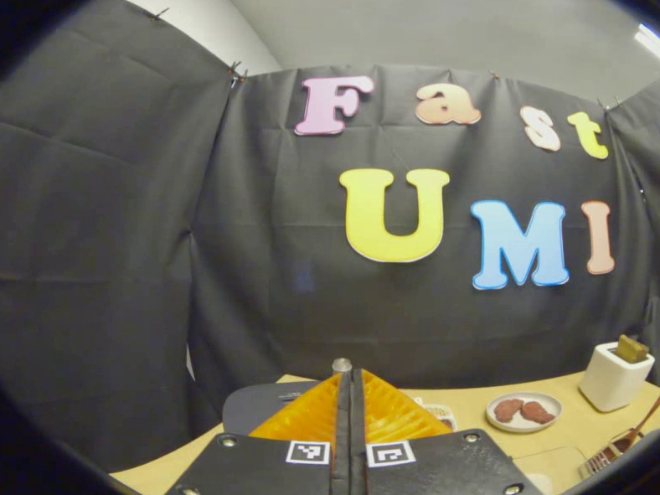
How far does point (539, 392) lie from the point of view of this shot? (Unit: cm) Approximately 46.9 cm.
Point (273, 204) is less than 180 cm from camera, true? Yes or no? Yes.
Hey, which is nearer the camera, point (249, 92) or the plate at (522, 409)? The plate at (522, 409).
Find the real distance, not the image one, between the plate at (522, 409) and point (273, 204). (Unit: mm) Approximately 1028 mm.
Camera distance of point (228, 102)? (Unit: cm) Approximately 100.8 cm.
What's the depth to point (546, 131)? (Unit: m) Approximately 0.726 m.
